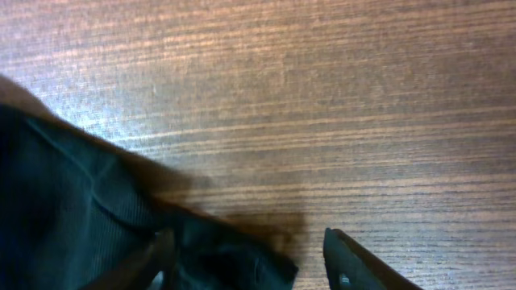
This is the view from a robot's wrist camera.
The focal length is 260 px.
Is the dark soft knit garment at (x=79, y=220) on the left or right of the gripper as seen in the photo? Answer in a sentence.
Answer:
In this image, the dark soft knit garment at (x=79, y=220) sits on the gripper's left.
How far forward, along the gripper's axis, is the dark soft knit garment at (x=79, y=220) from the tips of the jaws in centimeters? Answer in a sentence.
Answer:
The fingertips would draw even with the dark soft knit garment at (x=79, y=220) after a forward move of 2.0 centimeters.
